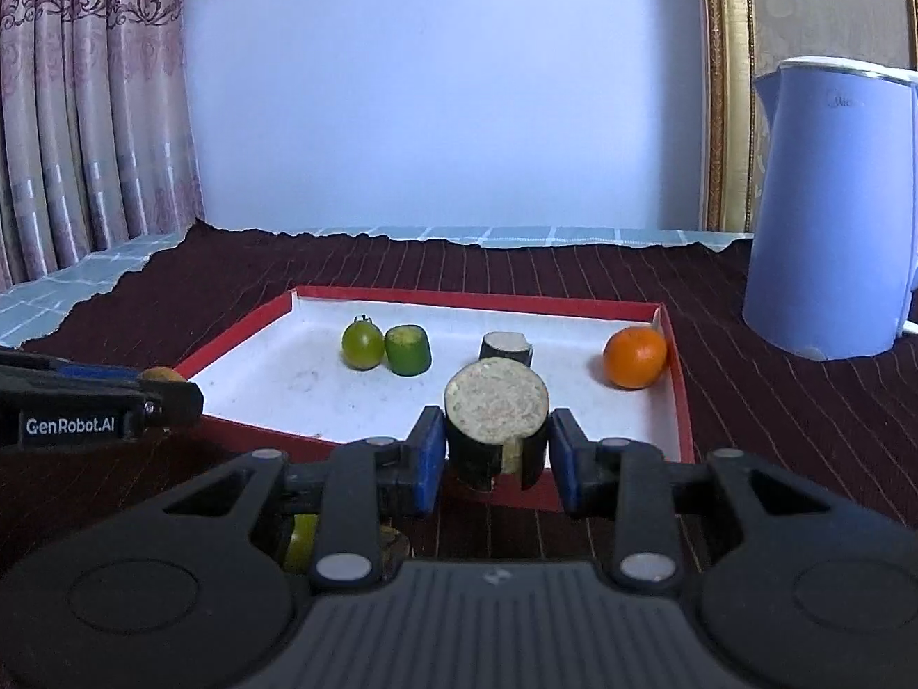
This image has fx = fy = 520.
Need depth of the blue kettle from the camera. Round it. 0.33 m.
need width of the green tomato @ (361, 344)
Round it. 0.03 m.
Grasp planning: width of the orange @ (635, 354)? Round it. 0.04 m.
Distance from the red-rimmed white tray @ (276, 383) to the blue kettle @ (836, 263)? Round it. 0.42 m.
how far away is the orange @ (635, 354) from the camera in this shot
Round it. 0.32 m.
